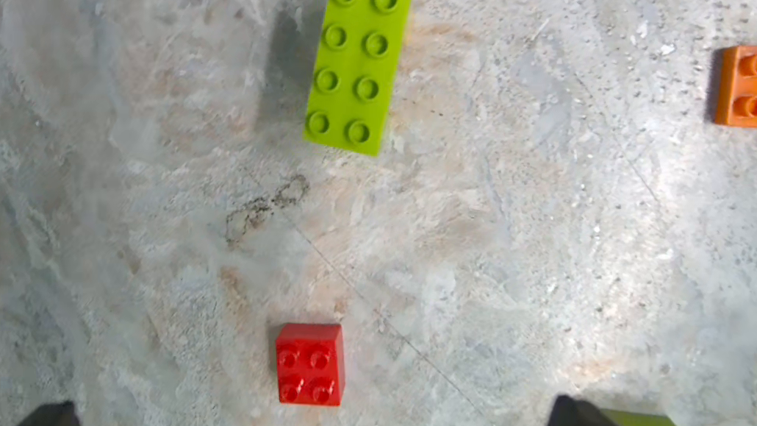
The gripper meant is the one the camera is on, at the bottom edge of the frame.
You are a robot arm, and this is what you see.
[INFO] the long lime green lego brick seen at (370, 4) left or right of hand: right
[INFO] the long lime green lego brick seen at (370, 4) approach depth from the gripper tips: 0.131 m
